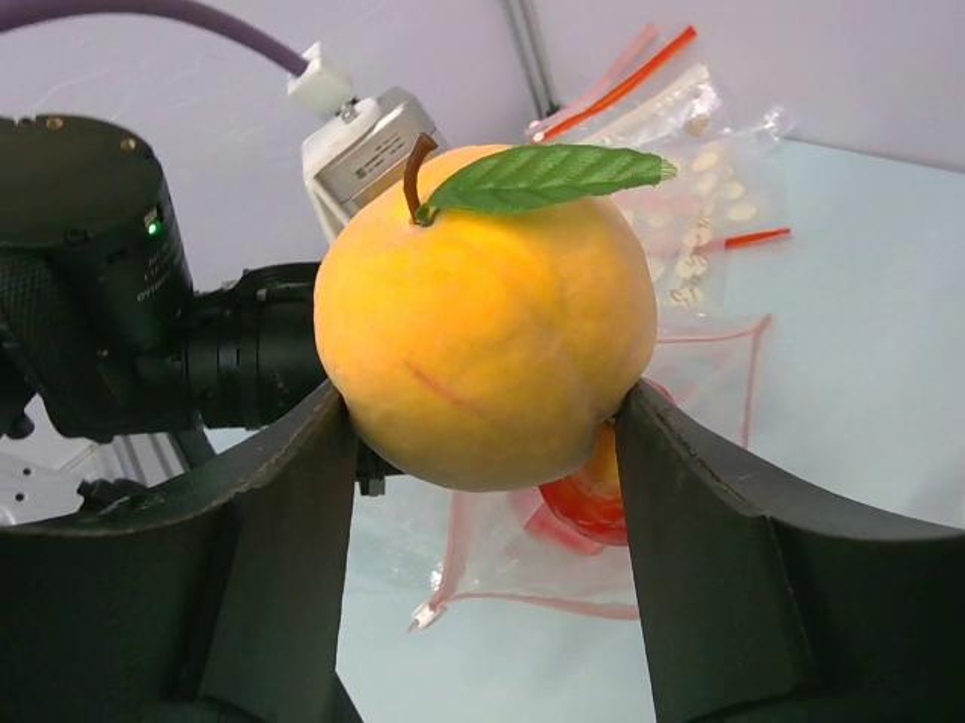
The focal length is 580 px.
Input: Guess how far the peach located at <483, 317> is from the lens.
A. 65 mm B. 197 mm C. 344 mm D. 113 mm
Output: D.
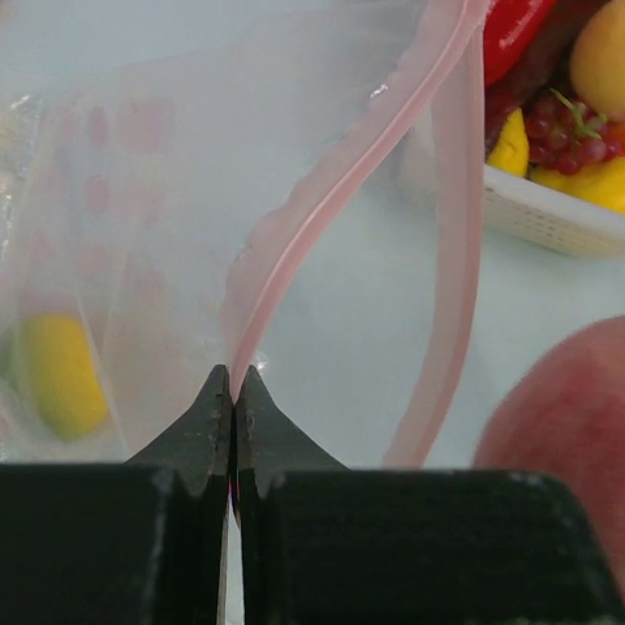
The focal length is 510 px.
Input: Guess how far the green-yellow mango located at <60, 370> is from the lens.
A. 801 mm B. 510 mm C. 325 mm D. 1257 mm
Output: C.
